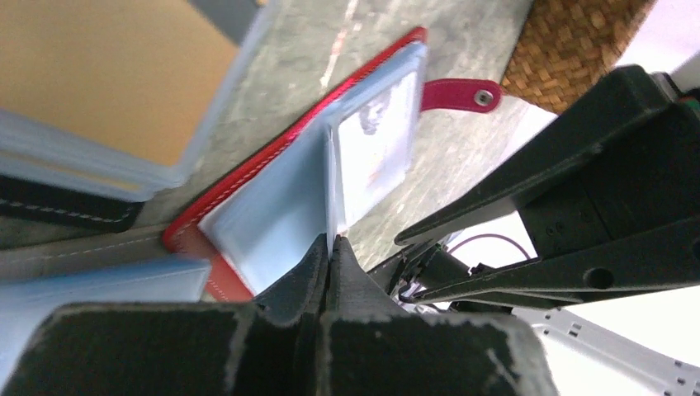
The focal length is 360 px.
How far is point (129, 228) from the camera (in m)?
0.10
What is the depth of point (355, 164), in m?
0.18
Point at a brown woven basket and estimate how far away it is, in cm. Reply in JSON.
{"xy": [577, 35], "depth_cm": 30.2}
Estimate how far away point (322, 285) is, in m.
0.09
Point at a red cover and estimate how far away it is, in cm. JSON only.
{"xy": [451, 92], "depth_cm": 20.7}
